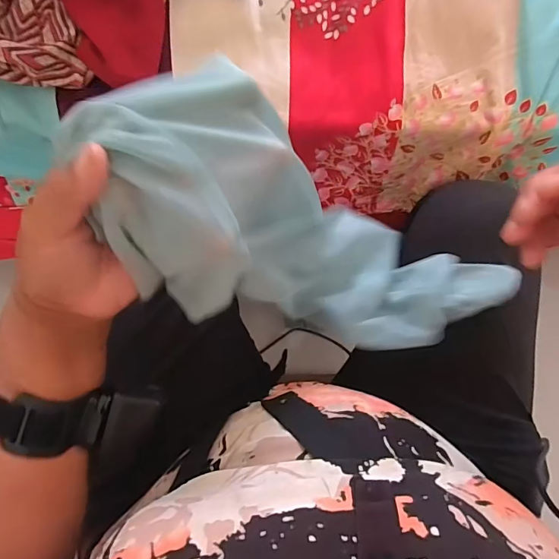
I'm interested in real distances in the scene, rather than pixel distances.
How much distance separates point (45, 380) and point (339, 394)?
0.776ft

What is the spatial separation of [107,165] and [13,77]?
26.9 centimetres

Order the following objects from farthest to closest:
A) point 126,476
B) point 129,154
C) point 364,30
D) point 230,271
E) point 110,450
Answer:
point 364,30 → point 126,476 → point 110,450 → point 230,271 → point 129,154

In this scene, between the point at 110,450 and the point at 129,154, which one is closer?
the point at 129,154

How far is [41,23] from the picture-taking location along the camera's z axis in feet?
1.19

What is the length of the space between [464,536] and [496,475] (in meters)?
0.19

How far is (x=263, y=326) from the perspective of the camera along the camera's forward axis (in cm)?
73.1

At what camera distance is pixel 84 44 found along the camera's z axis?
1.210 feet

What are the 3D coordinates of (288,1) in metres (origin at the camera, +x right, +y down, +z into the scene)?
(0.008, -0.260, 0.397)

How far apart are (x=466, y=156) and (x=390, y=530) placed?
0.37 m

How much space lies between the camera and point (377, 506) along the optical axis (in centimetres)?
24.4

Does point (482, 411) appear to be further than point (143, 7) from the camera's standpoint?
Yes

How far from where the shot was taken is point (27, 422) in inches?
9.75

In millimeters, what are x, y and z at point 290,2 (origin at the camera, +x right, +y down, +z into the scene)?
(10, -260, 398)

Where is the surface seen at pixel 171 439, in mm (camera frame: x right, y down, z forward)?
(-96, 141, 374)

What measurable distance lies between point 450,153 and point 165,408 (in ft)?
1.27

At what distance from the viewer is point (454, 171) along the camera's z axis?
1.529ft

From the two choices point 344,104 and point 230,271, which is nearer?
point 230,271

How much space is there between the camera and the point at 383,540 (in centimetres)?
22.4

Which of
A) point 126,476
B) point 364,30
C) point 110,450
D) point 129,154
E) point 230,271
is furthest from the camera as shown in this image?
point 364,30

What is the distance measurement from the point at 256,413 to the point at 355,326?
117 millimetres

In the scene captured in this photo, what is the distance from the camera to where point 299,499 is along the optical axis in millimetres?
252

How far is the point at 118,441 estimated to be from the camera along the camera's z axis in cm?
28.7
